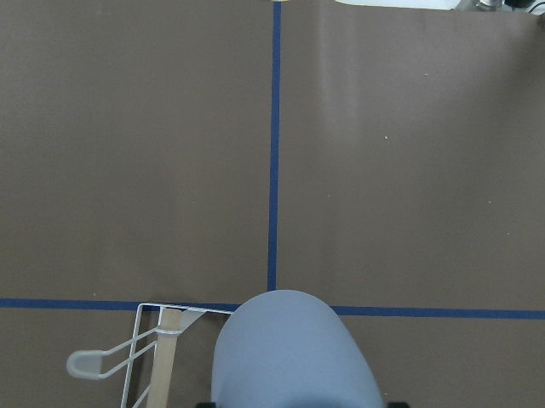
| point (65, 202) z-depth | 470 millimetres |
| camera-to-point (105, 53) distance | 505 millimetres |
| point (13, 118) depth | 486 millimetres |
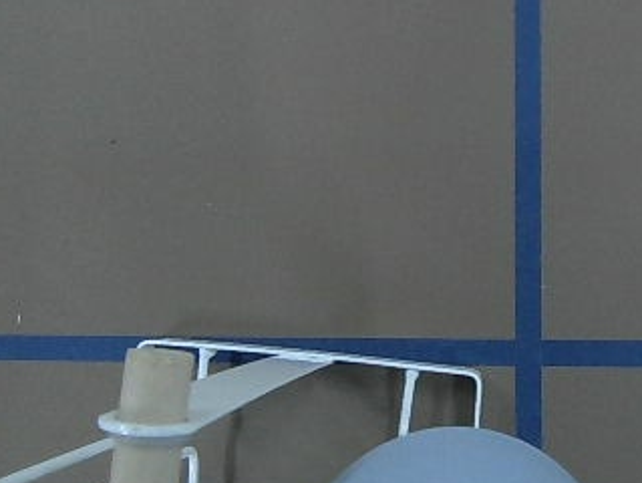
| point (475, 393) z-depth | 350 millimetres |
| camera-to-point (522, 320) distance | 350 millimetres |
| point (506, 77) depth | 355 millimetres |
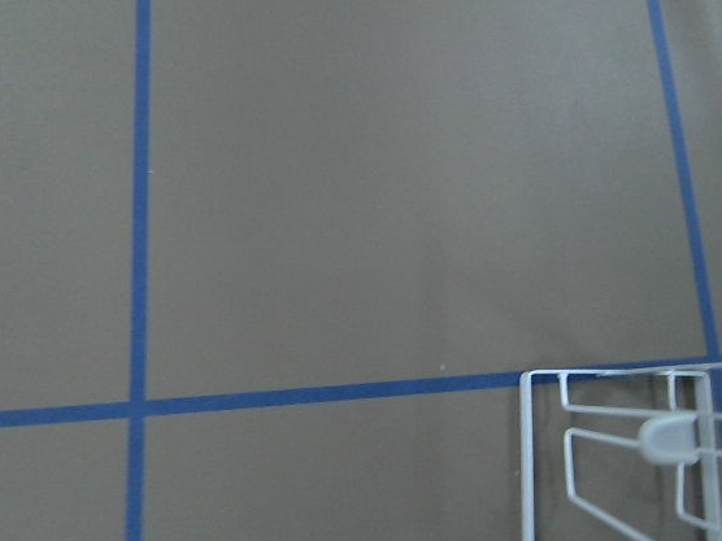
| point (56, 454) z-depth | 385 millimetres |
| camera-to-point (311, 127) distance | 442 millimetres |
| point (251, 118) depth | 440 millimetres |
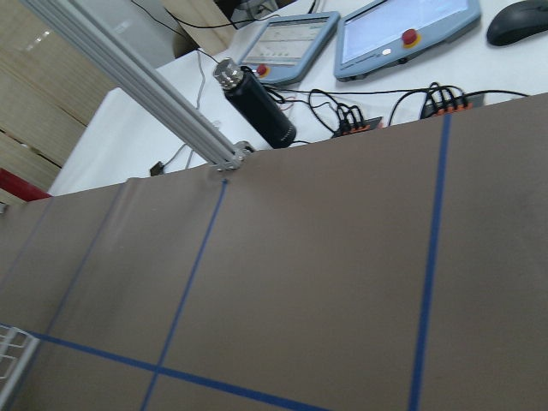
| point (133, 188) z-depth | 980 millimetres |
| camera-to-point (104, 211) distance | 1011 millimetres |
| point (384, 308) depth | 461 millimetres |
